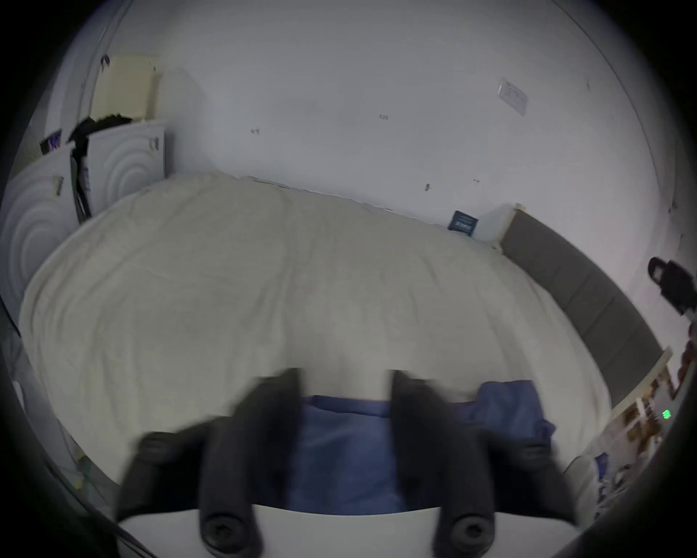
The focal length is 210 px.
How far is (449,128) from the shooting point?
2.645ft

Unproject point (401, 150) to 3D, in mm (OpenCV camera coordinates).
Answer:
(268, -661, 906)

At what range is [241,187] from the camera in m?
0.766

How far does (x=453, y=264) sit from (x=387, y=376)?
0.512 metres

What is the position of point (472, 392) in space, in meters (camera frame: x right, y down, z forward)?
(0.213, 0.195, 0.282)

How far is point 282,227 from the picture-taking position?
537mm

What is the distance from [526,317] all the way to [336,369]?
0.633 meters

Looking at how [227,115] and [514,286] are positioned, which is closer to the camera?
[514,286]

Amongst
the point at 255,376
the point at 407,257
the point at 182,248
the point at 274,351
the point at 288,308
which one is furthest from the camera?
the point at 407,257

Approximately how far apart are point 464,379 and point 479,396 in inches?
1.98

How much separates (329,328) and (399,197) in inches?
37.63

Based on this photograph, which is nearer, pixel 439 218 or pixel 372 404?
pixel 372 404

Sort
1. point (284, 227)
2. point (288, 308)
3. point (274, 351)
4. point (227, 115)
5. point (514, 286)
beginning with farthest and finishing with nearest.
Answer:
point (227, 115) > point (514, 286) > point (284, 227) > point (288, 308) > point (274, 351)

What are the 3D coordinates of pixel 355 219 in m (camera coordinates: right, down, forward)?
(0.023, -0.225, 0.743)

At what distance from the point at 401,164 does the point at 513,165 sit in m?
0.731

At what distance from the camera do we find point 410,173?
973 mm

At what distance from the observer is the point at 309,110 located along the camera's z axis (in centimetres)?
79.3

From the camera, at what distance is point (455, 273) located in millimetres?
595

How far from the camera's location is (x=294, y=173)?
0.993 meters

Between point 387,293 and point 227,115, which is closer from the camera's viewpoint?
point 387,293

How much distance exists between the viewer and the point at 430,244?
0.737m

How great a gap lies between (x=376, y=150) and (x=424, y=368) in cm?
100.6

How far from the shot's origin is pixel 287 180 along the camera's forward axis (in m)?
1.013
